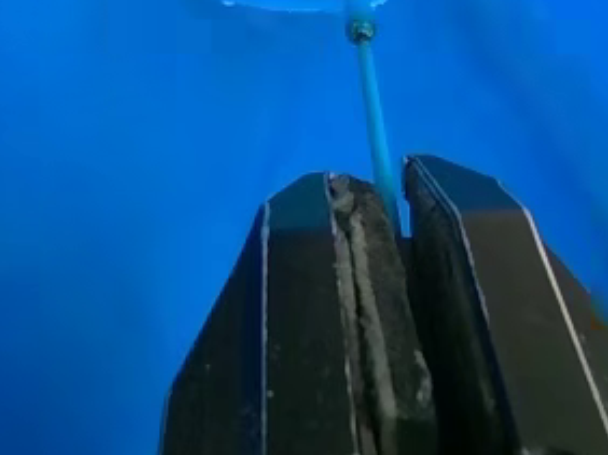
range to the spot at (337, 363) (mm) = 62
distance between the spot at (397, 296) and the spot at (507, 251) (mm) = 10
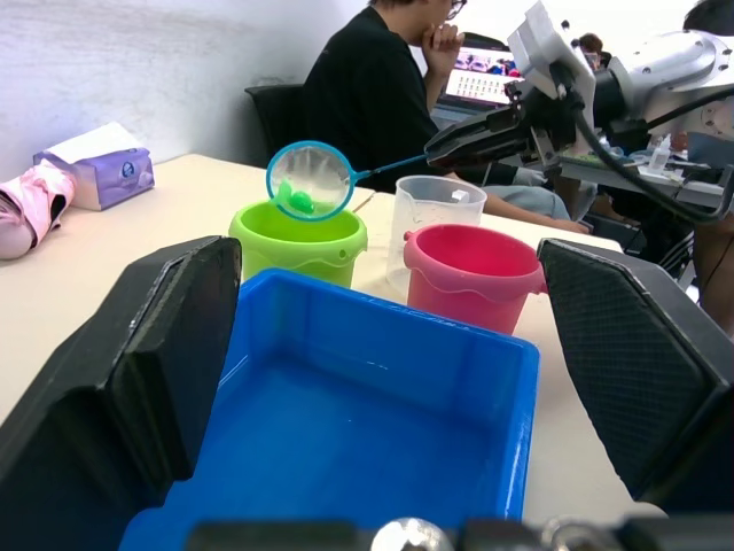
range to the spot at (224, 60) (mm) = 957
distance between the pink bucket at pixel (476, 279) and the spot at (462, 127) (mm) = 137
